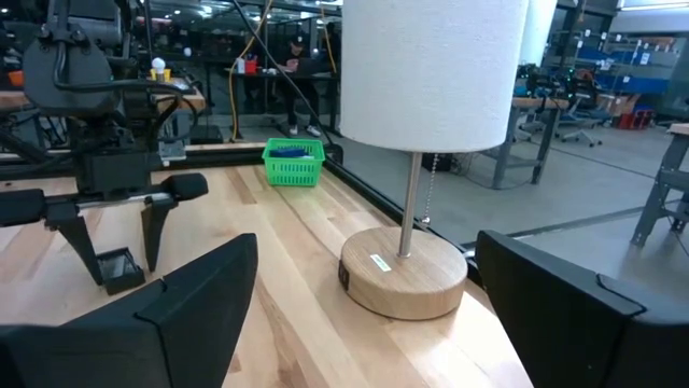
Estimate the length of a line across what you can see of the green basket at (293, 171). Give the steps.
Physical size ≈ 10.1 cm
Opposite edges: (264, 161), (320, 164)
Size in the image = sqrt((320 - 264)^2 + (164 - 161)^2) = 56 px
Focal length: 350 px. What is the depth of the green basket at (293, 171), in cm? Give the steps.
Depth = focal length * physical size / size in the image = 350 * 10.1 / 56 = 63.1 cm
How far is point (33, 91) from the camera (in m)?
0.268
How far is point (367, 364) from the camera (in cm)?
29.1
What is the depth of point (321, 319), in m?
0.337
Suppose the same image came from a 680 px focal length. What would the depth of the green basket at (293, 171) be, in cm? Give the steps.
Depth = focal length * physical size / size in the image = 680 * 10.1 / 56 = 122.6 cm
